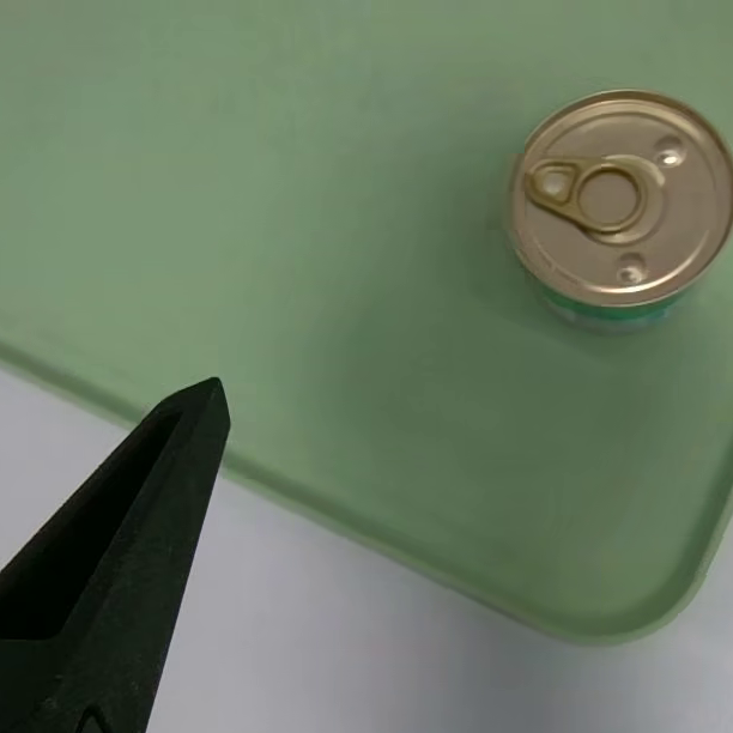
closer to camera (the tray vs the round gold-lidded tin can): the round gold-lidded tin can
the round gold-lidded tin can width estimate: 0.066 metres
